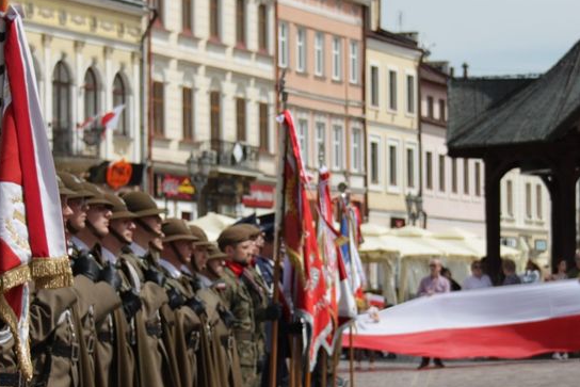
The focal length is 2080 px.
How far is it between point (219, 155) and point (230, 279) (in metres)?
45.9

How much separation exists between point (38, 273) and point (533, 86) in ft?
98.7

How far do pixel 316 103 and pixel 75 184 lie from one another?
2361 inches

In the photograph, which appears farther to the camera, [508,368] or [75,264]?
[508,368]

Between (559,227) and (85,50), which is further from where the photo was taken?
(85,50)

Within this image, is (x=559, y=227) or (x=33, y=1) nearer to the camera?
(x=559, y=227)

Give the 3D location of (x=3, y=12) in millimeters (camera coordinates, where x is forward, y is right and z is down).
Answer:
(6493, -891, -564)

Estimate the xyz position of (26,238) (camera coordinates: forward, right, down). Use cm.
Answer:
(651, -82, 14)

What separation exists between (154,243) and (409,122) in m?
67.6

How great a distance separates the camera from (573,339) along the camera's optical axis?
94.8 feet

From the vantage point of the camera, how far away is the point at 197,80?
60057mm

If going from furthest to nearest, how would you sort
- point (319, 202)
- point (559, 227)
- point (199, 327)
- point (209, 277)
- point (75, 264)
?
point (559, 227)
point (319, 202)
point (209, 277)
point (199, 327)
point (75, 264)

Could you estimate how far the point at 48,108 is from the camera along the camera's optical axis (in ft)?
167

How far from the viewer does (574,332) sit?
2891 cm

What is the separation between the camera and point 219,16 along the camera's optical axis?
203ft

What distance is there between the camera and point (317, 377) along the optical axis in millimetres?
22869

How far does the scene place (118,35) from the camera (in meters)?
54.9

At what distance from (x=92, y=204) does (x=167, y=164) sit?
47.7 m

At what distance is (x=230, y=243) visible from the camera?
1516 cm

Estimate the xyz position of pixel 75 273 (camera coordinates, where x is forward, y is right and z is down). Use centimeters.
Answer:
(894, -92, 34)

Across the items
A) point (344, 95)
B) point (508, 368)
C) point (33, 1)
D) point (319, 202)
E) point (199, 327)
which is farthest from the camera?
point (344, 95)

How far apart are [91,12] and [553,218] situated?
2114cm

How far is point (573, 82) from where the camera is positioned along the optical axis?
114 ft
